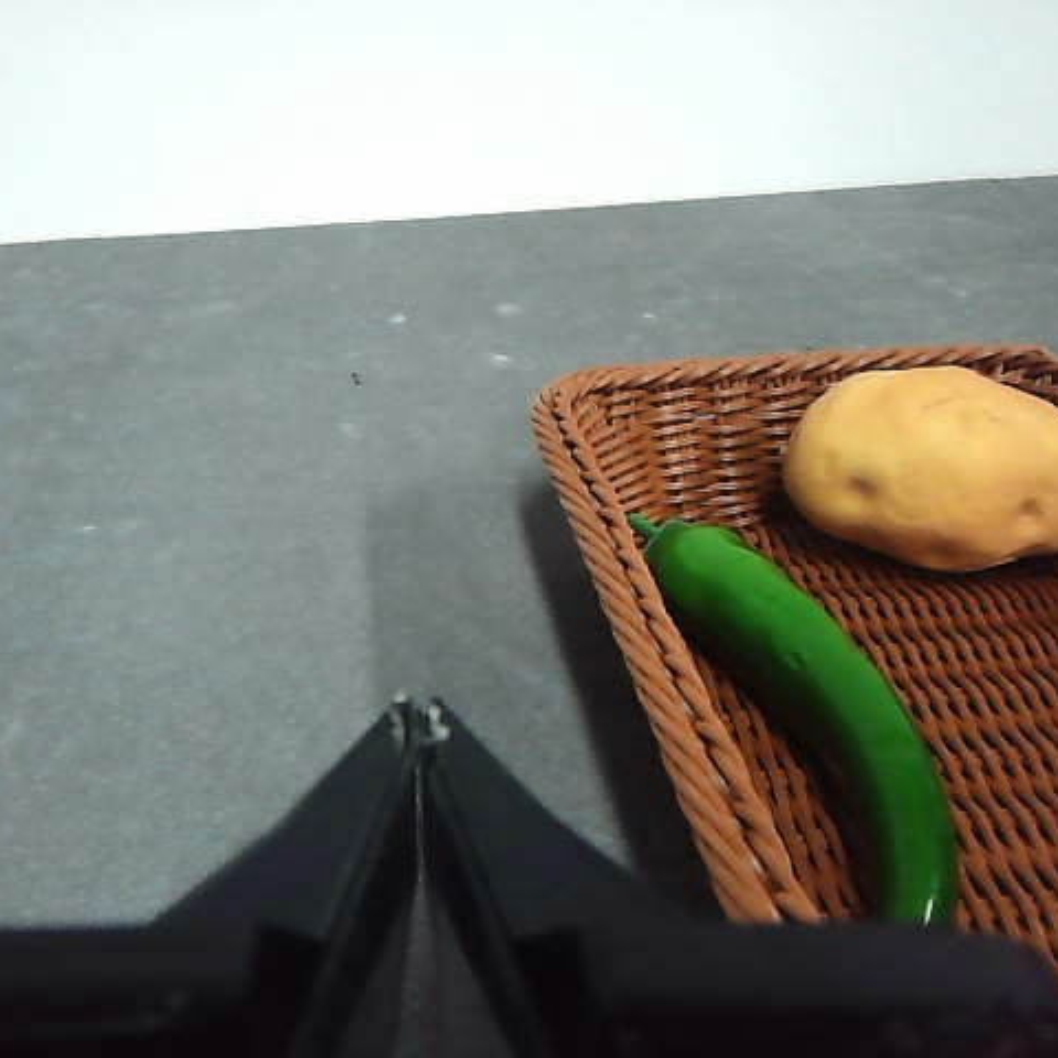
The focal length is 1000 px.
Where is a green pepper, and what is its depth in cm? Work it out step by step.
Pixel: (737, 605)
Opposite edges: (695, 525), (954, 900)
Apparent size = √((954 - 695)² + (900 - 525)²) = 456 px
Actual size ≈ 12.4 cm
Depth = focal length × actual size / apparent size = 1000 × 12.4 / 456 = 27.2 cm
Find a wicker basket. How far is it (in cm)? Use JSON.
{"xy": [997, 655], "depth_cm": 29.4}
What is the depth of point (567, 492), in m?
0.288
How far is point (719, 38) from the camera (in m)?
0.691
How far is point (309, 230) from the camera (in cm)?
71.5
